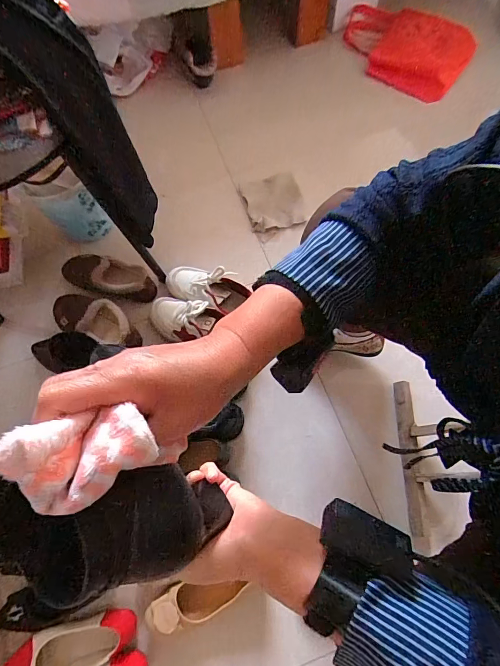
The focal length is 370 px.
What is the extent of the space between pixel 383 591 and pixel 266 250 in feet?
2.69

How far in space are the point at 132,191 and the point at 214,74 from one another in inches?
28.00

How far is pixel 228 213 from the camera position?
103.3 cm

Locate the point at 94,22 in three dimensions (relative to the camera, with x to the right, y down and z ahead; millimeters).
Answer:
(-430, -857, 1065)

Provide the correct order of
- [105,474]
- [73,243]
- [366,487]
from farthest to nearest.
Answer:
[73,243] > [366,487] > [105,474]

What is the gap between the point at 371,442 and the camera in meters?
0.83

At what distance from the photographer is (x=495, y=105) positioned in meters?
1.49

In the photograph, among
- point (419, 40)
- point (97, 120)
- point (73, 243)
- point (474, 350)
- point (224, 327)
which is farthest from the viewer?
point (419, 40)

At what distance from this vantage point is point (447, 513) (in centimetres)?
71.2

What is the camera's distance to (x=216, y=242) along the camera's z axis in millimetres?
1006

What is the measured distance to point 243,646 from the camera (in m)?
0.67

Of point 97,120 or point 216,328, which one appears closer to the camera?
point 216,328

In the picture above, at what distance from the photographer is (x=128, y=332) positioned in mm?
832

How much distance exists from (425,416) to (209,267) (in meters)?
0.64

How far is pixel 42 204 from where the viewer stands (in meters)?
0.88

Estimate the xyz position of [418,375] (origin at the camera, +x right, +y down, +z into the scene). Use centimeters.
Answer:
(35.7, 9.2, 76.7)

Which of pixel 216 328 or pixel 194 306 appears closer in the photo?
pixel 216 328

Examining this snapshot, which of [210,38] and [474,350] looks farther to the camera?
[210,38]

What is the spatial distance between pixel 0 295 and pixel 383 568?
3.405 ft

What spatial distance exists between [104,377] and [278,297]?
0.14 m

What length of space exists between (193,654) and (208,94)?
4.846 ft

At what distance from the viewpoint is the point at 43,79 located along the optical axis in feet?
1.75

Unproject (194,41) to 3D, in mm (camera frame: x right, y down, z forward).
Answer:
(-170, -893, 1174)
